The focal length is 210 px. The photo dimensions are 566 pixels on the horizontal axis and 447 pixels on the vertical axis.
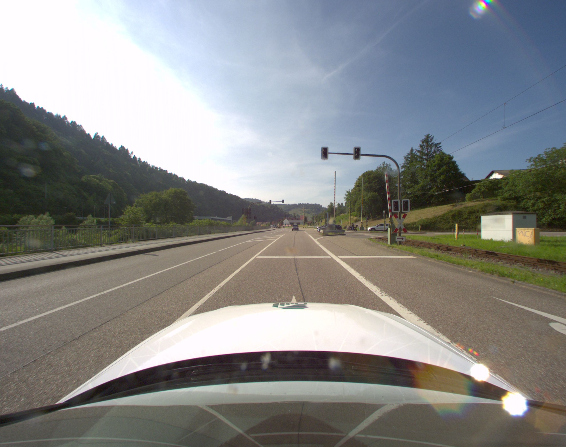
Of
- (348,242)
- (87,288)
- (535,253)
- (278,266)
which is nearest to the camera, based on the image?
(87,288)

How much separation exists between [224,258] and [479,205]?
2081 inches

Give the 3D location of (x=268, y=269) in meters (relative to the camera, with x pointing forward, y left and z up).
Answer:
(7.00, 0.62, -1.55)

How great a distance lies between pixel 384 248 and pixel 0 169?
429 ft

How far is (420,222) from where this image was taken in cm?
4420

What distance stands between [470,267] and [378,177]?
233 ft

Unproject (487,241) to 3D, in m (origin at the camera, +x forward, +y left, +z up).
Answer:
(16.37, -15.51, -1.43)

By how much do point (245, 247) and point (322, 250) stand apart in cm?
526

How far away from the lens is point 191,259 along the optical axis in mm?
9168

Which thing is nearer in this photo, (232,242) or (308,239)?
(232,242)

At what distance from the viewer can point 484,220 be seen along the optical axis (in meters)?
18.7

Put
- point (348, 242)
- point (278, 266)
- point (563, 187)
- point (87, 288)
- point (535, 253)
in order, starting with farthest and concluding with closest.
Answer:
point (563, 187)
point (348, 242)
point (535, 253)
point (278, 266)
point (87, 288)

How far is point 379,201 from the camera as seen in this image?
63051mm

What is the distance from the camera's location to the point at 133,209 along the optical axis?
200 feet

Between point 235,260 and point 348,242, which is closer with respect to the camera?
point 235,260

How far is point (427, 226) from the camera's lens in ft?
140

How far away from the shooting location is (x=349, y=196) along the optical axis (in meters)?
79.2

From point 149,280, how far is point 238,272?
2.39 meters

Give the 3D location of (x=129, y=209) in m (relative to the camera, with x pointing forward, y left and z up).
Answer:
(63.08, 46.88, 3.79)

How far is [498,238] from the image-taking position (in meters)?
17.4

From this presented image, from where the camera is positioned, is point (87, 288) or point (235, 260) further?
point (235, 260)

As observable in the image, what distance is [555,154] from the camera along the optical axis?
123ft

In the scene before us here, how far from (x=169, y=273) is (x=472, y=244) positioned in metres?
19.5
